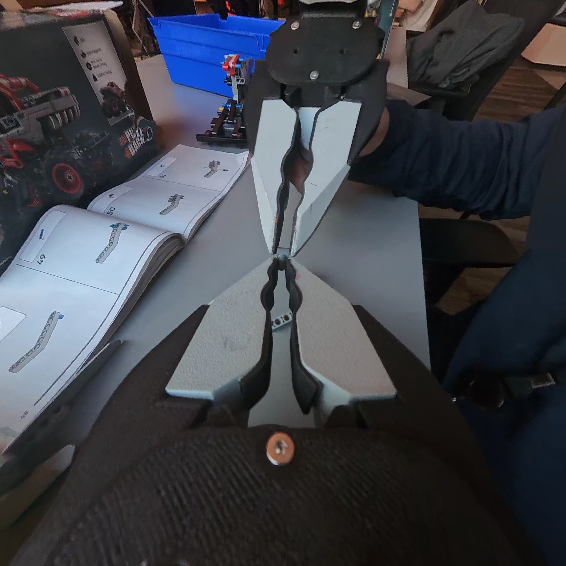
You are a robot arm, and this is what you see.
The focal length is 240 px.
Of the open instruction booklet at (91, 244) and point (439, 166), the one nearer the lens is the open instruction booklet at (91, 244).
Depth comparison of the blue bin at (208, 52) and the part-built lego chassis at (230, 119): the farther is the blue bin.
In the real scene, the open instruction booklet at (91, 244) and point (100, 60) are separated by 8.1 inches, point to point.
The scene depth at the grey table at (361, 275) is 9.0 inches.
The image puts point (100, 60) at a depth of 9.9 inches.
